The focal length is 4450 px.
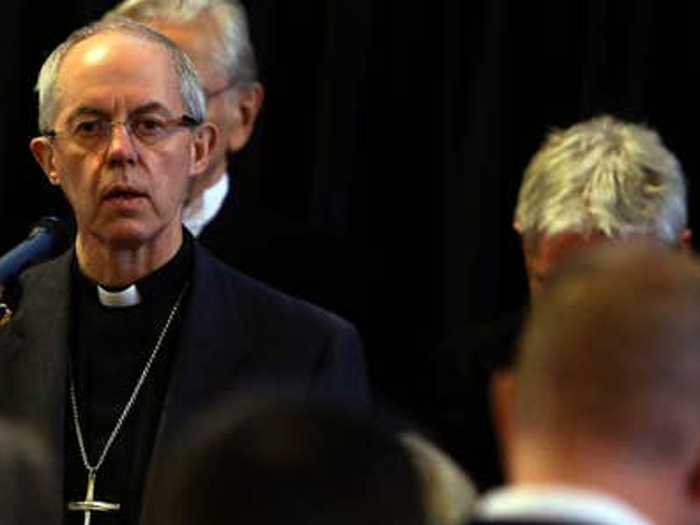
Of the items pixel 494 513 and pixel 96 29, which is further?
pixel 96 29

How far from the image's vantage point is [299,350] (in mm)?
8976

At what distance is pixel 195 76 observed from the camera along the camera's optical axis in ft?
31.2

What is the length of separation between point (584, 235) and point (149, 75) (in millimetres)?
999

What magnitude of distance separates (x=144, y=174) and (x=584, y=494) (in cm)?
460

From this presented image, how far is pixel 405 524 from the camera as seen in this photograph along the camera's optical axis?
4.10 metres

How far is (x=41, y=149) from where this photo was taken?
9.69 meters

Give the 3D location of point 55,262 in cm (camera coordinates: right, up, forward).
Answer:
(-63, 0, 954)

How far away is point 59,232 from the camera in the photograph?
8.73 meters

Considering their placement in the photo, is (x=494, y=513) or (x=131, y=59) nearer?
(x=494, y=513)

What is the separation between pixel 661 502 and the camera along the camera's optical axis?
15.2 feet

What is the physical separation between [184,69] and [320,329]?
76 centimetres

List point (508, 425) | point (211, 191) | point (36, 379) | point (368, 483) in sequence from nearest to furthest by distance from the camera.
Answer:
point (368, 483) → point (508, 425) → point (36, 379) → point (211, 191)

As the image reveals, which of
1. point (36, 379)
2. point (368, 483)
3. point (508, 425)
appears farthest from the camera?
point (36, 379)

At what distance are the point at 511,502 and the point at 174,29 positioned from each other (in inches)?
264

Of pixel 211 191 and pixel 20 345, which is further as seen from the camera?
pixel 211 191

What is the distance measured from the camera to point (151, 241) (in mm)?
9322

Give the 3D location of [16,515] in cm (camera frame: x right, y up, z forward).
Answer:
(-35, -26, 461)

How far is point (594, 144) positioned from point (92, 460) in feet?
4.42

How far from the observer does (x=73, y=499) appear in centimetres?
867

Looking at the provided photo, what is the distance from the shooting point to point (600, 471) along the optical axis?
4626 mm

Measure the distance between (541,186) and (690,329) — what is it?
452 cm

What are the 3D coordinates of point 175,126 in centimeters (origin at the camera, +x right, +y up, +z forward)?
(-36, 28, 928)
